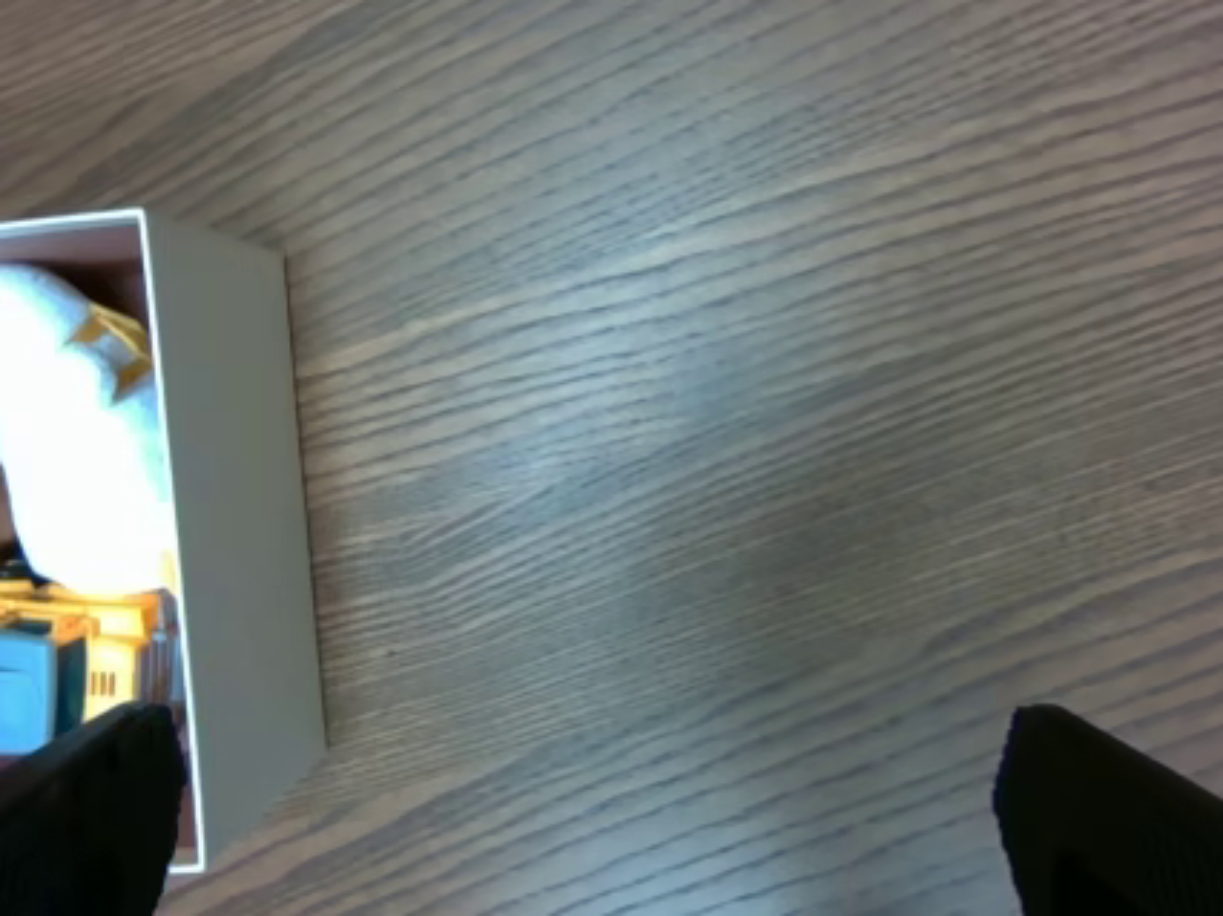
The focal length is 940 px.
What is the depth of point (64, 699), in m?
0.311
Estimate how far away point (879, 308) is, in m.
0.328
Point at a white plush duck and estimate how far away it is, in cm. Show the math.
Position in the image: (55, 351)
Opposite edges: (21, 266), (138, 590)
Span in the image = sqrt((138 - 21)^2 + (590 - 266)^2) = 344 px
Real span ≈ 11.6 cm
Distance = focal length * real span / span in the image = 940 * 11.6 / 344 = 31.7 cm
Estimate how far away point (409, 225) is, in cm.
34.9
